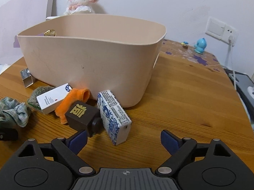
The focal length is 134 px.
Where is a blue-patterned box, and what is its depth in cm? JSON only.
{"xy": [115, 116], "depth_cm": 15.3}
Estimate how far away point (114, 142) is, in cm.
16.7
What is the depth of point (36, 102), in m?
0.181
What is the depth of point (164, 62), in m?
0.362
